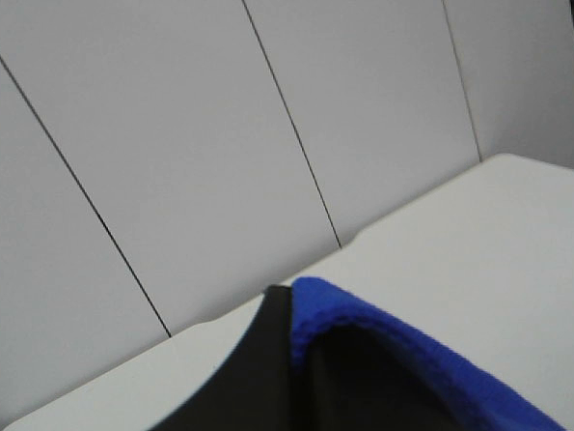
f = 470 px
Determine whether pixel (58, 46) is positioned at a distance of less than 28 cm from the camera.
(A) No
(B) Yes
(A) No
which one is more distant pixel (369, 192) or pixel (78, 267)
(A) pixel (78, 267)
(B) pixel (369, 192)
(B) pixel (369, 192)
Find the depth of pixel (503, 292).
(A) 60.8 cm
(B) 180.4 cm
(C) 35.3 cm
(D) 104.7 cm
(A) 60.8 cm
